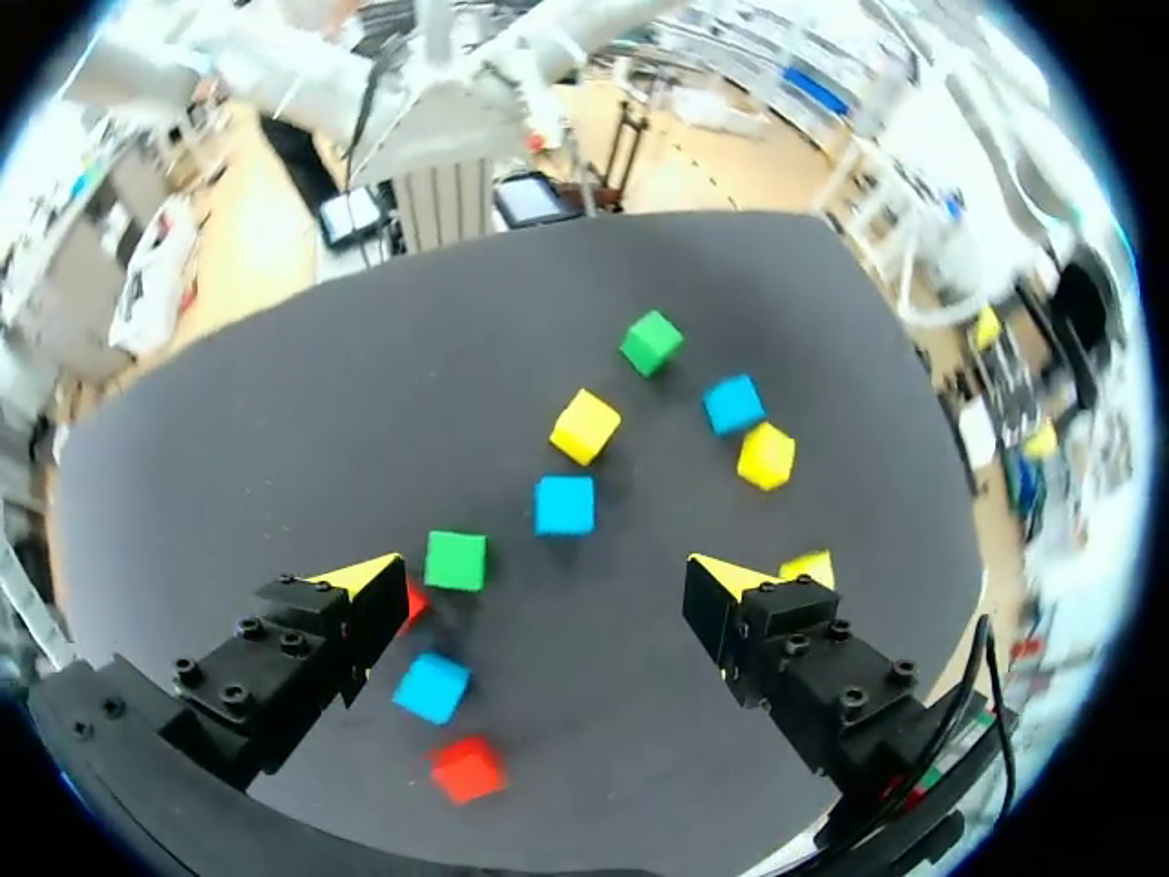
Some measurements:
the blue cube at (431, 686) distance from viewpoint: 0.165 m
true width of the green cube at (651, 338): 0.041 m
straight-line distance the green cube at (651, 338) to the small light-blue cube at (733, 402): 0.075 m
